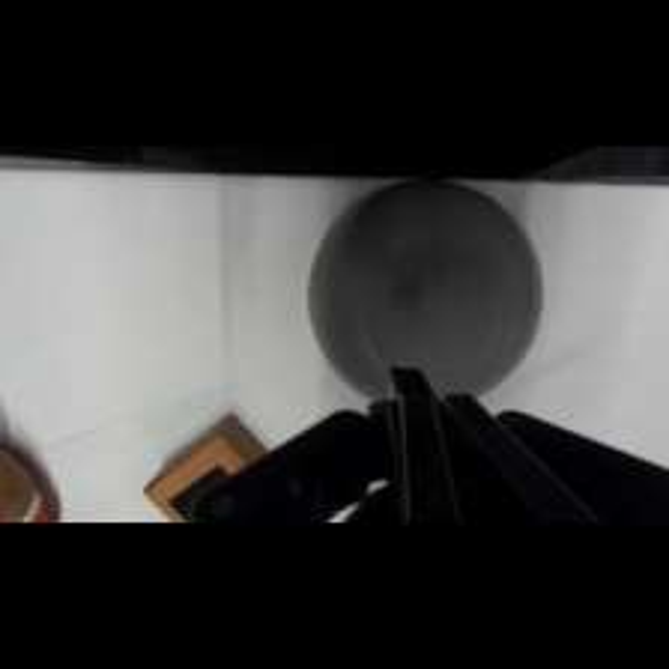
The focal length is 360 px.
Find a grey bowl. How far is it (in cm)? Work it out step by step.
Position in the image: (437, 279)
Opposite edges: (311, 293), (541, 286)
Size in the image = √((541 − 311)² + (293 − 286)²) = 230 px
Physical size ≈ 15.2 cm
Depth = focal length × physical size ÷ size in the image = 360 × 15.2 ÷ 230 = 23.8 cm
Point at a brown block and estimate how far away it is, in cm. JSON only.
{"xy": [228, 449], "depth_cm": 28.4}
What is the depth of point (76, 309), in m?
0.299
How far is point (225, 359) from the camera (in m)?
0.301
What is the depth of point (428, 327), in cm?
22.9
